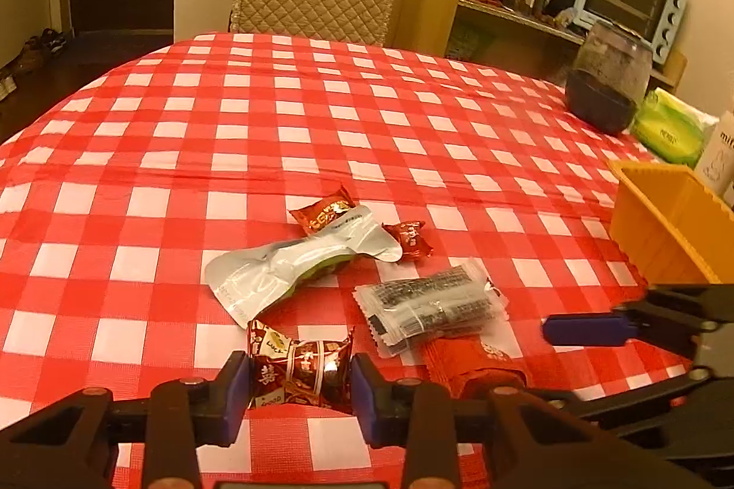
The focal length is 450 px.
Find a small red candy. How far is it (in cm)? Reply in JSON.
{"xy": [410, 239], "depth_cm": 28.0}
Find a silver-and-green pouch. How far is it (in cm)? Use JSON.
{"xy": [296, 265], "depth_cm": 24.2}
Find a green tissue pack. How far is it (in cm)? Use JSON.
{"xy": [672, 130], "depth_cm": 52.6}
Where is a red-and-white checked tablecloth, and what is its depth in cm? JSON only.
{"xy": [135, 247], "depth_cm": 26.5}
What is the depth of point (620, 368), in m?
0.24
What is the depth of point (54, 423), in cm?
7.8
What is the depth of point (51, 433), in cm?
7.6
